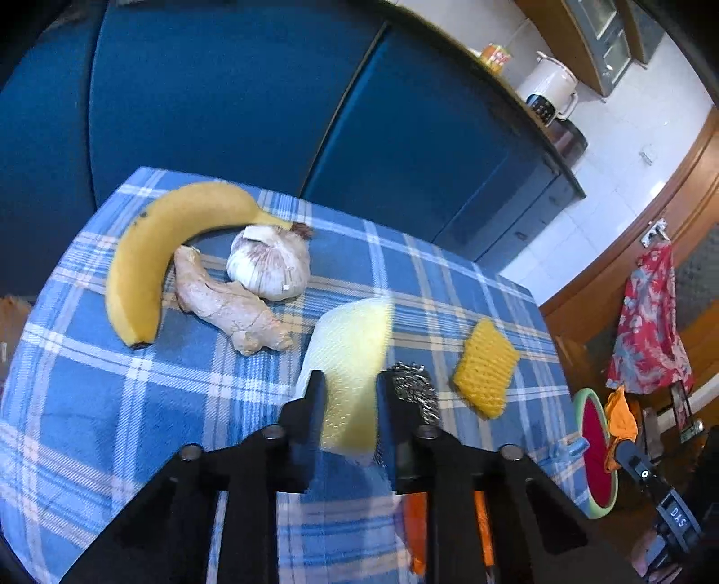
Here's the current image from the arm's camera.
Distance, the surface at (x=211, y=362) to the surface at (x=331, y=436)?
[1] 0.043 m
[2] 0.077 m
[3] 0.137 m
[2] 0.077 m
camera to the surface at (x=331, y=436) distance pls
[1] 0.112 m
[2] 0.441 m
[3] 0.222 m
[1] 0.112 m
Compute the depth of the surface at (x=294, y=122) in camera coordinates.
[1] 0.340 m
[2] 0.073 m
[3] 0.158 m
[1] 0.340 m
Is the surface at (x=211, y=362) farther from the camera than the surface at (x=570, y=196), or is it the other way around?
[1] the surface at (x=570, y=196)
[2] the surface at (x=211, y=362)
[1] the surface at (x=570, y=196)
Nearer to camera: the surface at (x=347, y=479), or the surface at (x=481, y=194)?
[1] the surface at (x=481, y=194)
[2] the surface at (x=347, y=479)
[2] the surface at (x=347, y=479)
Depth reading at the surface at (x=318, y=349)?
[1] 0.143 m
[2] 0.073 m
[1] 0.143 m
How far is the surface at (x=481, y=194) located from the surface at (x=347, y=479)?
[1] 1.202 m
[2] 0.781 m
[2] 0.781 m
